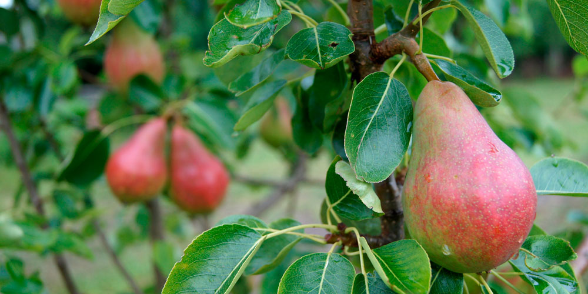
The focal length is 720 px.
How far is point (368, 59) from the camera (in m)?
0.426
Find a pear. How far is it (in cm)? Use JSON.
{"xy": [464, 184], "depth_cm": 36.0}
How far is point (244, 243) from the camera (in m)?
0.407
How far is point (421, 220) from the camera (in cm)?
37.3
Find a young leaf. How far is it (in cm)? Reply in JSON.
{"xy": [378, 127], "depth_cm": 39.0}
